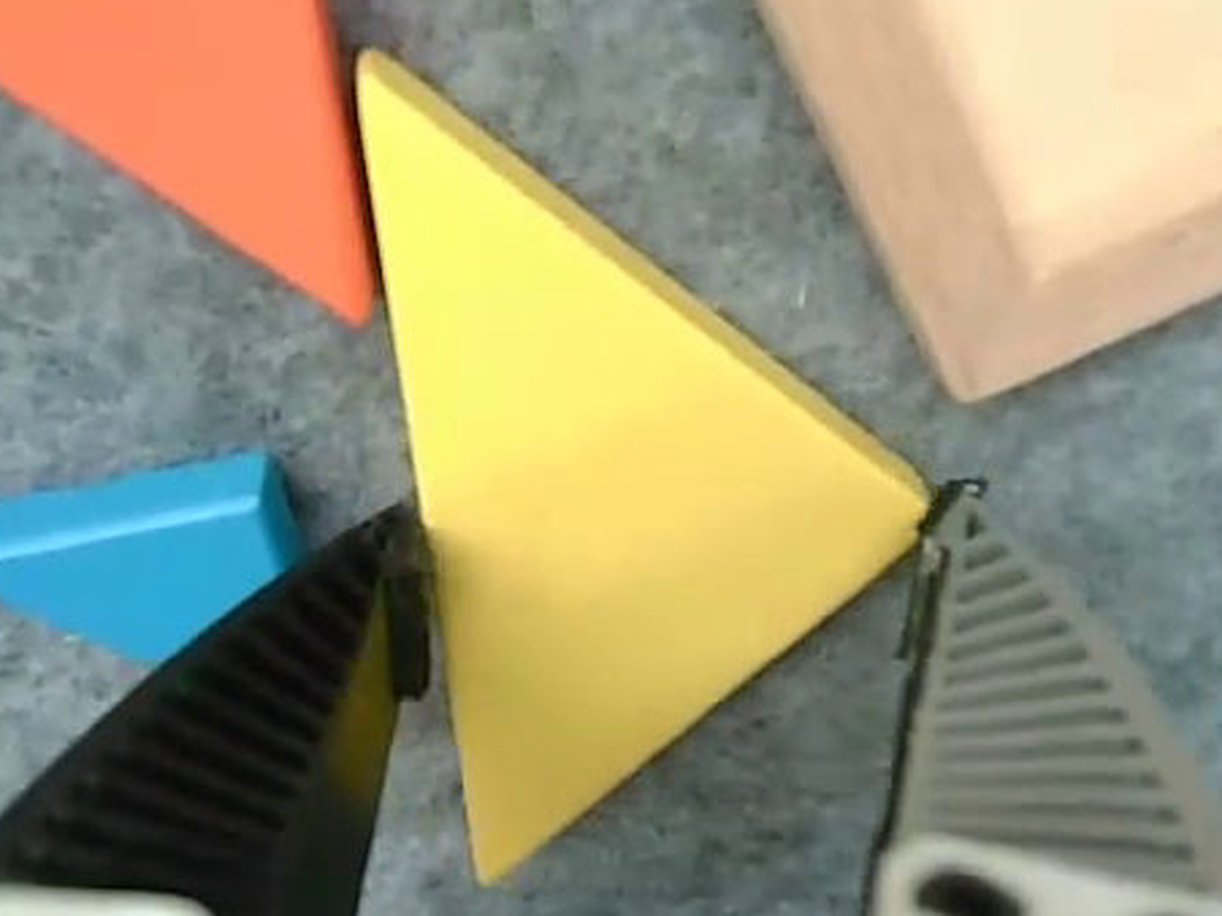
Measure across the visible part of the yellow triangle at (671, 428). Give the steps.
Physical span ~ 3.8 cm
Endpoints: (416, 469), (828, 404)
Apparent span = sqrt((828 - 416)**2 + (469 - 404)**2) = 417 px
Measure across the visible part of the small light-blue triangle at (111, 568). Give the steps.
Physical span ~ 1.7 cm
Endpoints: (96, 486), (128, 657)
Apparent span = sqrt((128 - 96)**2 + (657 - 486)**2) = 174 px
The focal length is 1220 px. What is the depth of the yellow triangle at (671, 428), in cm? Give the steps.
Distance = focal length * physical span / apparent span = 1220 * 3.8 / 417 = 11.1 cm
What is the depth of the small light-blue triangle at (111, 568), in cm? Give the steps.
Distance = focal length * physical span / apparent span = 1220 * 1.7 / 174 = 11.9 cm
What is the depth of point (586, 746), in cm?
13.0
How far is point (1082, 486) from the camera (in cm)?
12.5
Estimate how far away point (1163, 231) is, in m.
0.101
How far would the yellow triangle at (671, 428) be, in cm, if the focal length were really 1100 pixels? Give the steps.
Distance = focal length * physical span / apparent span = 1100 * 3.8 / 417 = 10.0 cm
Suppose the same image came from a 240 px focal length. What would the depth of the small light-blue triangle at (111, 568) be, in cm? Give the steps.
Distance = focal length * physical span / apparent span = 240 * 1.7 / 174 = 2.3 cm
